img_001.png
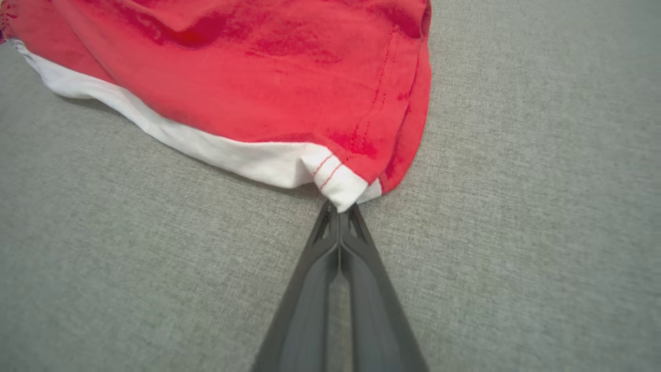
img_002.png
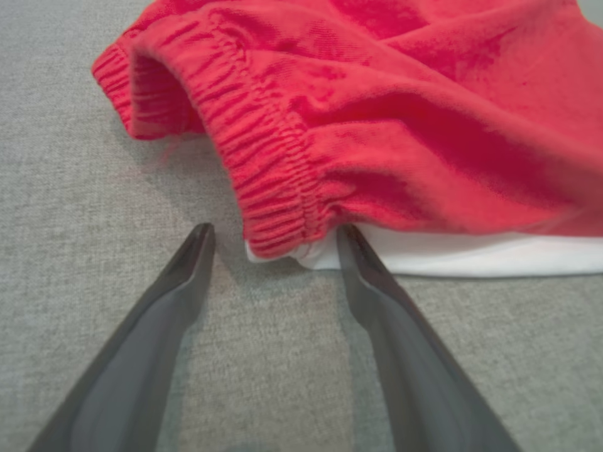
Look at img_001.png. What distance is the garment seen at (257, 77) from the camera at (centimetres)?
Depth: 14.7 cm.
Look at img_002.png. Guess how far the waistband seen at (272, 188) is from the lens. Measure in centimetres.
About 7.7 cm from the camera.
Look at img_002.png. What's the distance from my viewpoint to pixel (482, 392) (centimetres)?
I'd estimate 9.5 cm.
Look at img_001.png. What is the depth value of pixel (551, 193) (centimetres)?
The depth is 10.2 cm.
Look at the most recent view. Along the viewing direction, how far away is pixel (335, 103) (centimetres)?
About 8.3 cm from the camera.
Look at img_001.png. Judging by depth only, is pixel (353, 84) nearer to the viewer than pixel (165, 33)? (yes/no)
Yes.
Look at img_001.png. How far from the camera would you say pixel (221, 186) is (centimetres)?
It's 11.7 cm away.
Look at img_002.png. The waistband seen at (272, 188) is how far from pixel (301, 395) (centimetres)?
About 5.7 cm, straight-line.
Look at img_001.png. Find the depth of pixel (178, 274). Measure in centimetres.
I'd estimate 10.1 cm.
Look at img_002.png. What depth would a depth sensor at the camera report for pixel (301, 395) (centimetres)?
I'd estimate 8.5 cm.
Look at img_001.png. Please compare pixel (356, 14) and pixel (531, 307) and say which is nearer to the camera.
Pixel (531, 307), by the look of it.
